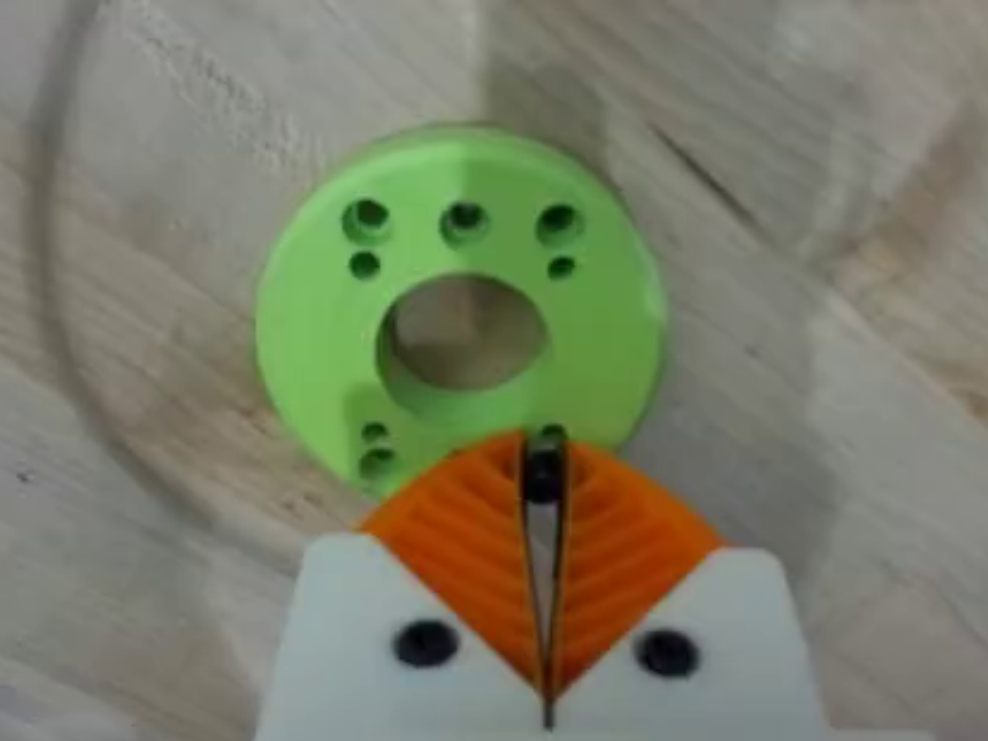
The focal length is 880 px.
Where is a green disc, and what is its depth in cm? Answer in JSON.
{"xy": [458, 201], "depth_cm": 17.1}
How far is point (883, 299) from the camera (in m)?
0.20
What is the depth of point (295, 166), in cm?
18.5
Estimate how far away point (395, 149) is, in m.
0.17
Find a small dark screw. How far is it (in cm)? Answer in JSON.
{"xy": [427, 644], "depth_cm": 14.5}
